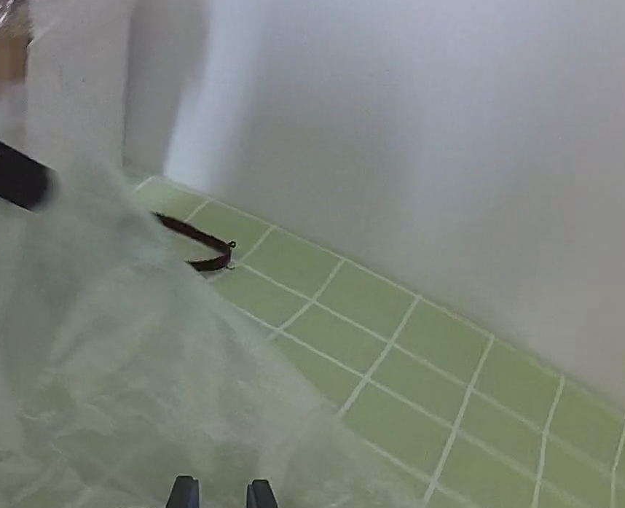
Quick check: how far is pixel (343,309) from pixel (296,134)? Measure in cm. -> approx. 13 centimetres
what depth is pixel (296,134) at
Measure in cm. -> approx. 38 centimetres
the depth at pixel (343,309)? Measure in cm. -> approx. 38 centimetres
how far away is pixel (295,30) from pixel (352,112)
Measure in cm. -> approx. 7 centimetres
